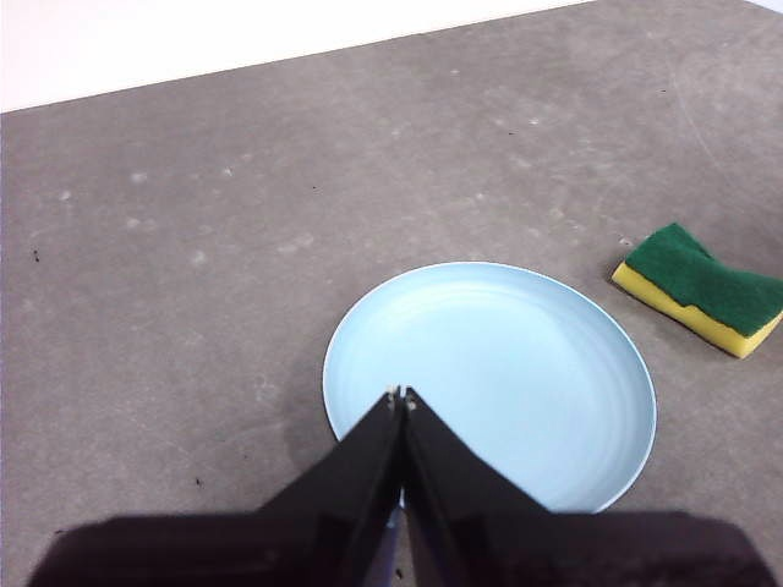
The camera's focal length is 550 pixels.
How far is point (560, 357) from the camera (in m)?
0.379
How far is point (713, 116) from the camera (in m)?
0.638
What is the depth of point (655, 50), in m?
0.770
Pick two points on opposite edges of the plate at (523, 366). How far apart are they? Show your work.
Physical size ≈ 20.1 cm
Edge pixels: (340, 323), (653, 428)
Size in pixels = √((653 - 340)² + (428 - 323)²) = 330 px
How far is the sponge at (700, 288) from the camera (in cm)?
39.5
